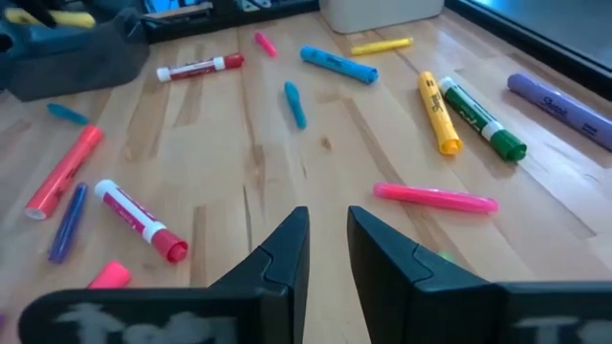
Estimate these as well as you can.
Q1. Identify the one closer to the camera: the point at <592, 272> or the point at <274, 122>.
A1. The point at <592, 272>.

Q2. Guess how far the point at <510, 25> is from the lens.
A2. About 405 mm.

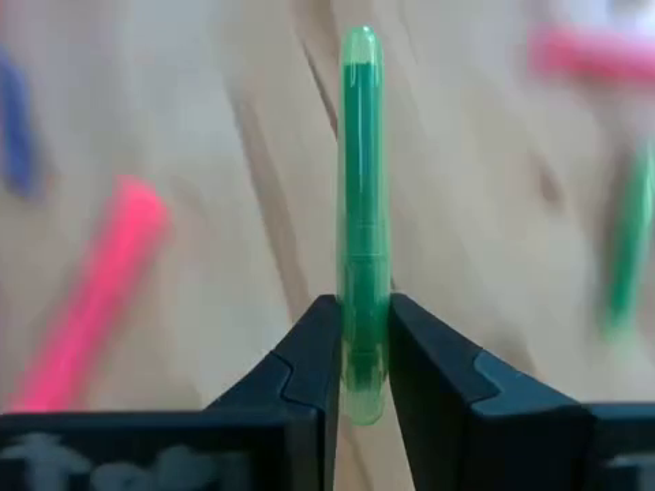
Q3. Identify the one closer to the camera: the point at <519, 235> or the point at <231, 434>.
A3. The point at <231, 434>.

Q4. Guess how far the point at <430, 371> is from the lens.
A4. About 74 mm.

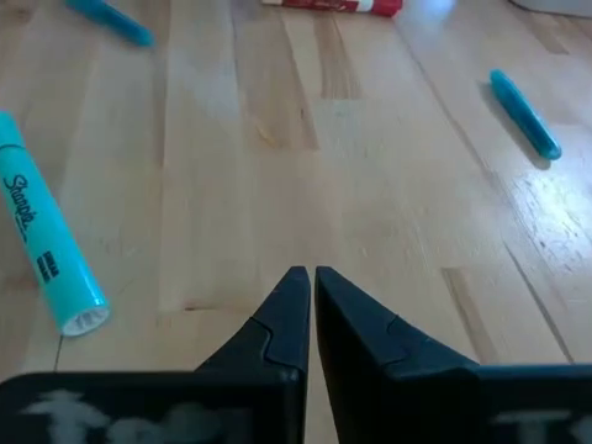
Q5. Identify the one closer to the camera: the point at <490, 42> or the point at <292, 313>.
A5. The point at <292, 313>.

Q6. Guess how far the point at <195, 222> is from the lens.
A6. About 188 mm.

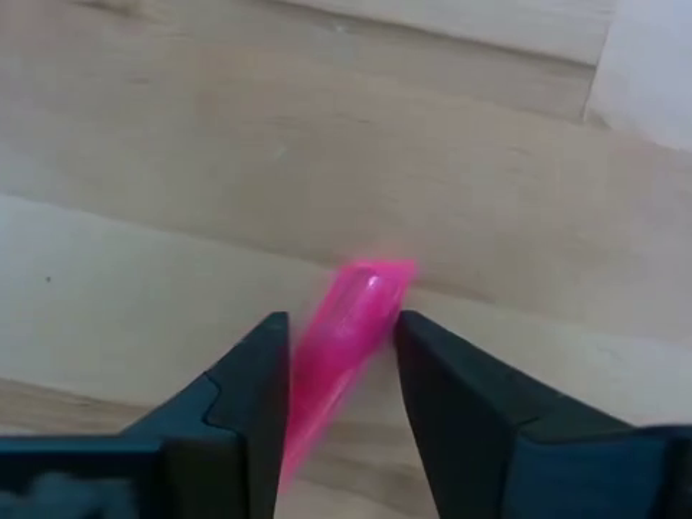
Q7. Identify the one closer to the camera: the point at <624, 381> or the point at <52, 110>.
A7. The point at <52, 110>.

Q8. Guess how far the point at <623, 199> is from the lens.
A8. About 114 mm.

